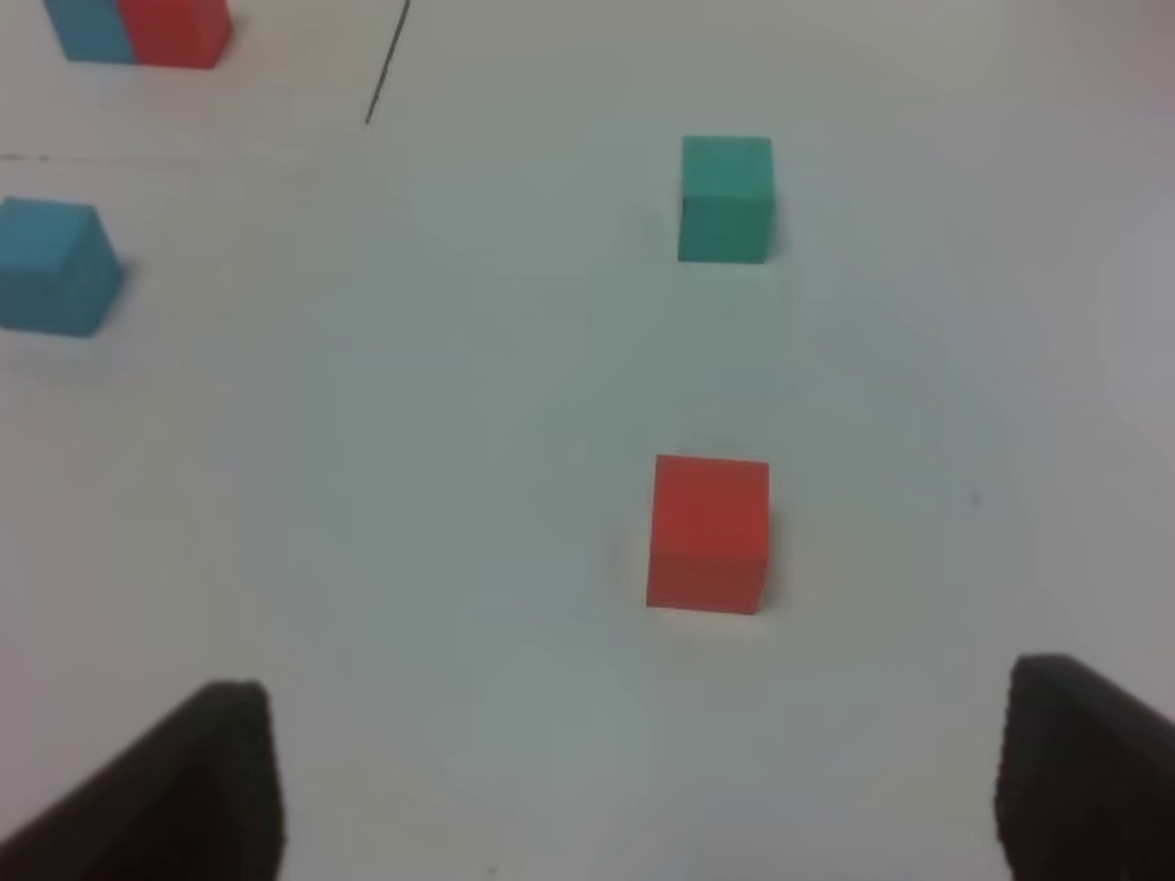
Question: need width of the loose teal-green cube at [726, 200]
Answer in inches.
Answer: Probably around 1.6 in.

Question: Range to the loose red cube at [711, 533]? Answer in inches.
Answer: About 14.8 in from the camera.

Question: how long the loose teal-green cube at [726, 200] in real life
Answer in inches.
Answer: around 2.2 in

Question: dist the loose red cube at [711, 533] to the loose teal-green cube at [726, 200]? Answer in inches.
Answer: ~7.1 in

